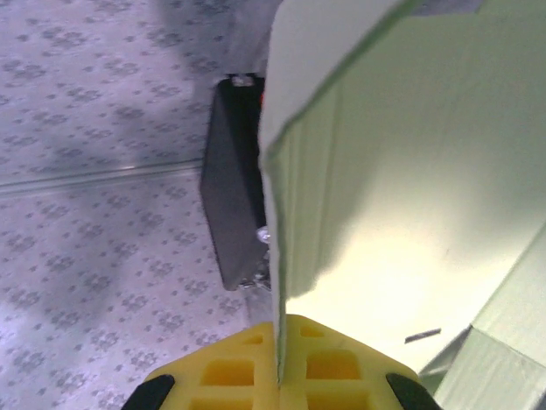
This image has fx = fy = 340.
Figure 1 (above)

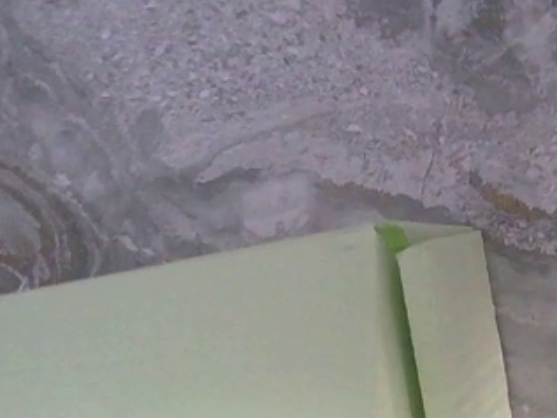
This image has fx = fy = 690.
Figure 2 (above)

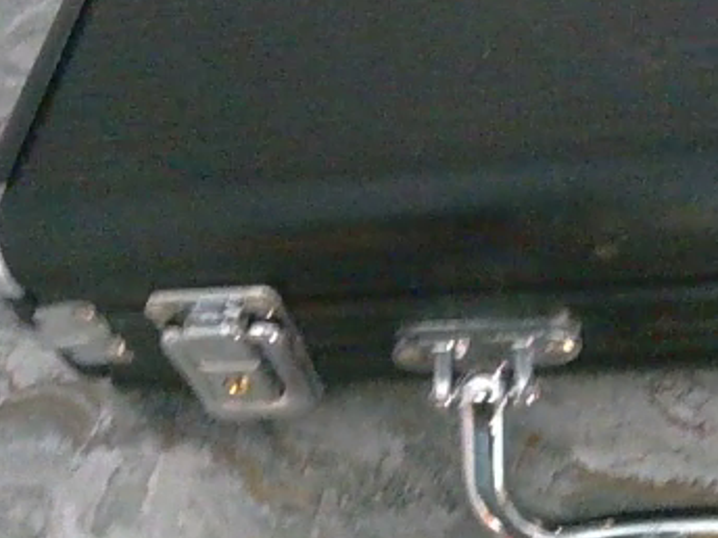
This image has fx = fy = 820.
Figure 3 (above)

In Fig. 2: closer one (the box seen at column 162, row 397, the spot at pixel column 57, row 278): the box seen at column 162, row 397
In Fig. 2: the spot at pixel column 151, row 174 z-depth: 21.1 centimetres
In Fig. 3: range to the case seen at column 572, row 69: 14.5 centimetres
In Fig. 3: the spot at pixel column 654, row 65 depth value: 14.1 centimetres
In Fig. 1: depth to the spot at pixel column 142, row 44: 50.4 centimetres
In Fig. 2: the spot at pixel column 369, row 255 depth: 12.5 centimetres
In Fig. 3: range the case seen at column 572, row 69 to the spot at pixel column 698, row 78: 2.1 centimetres
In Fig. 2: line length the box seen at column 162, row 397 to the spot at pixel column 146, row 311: 2.2 centimetres
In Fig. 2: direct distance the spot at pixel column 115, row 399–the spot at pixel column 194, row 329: 2.4 centimetres
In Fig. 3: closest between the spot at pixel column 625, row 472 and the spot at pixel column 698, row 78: the spot at pixel column 698, row 78
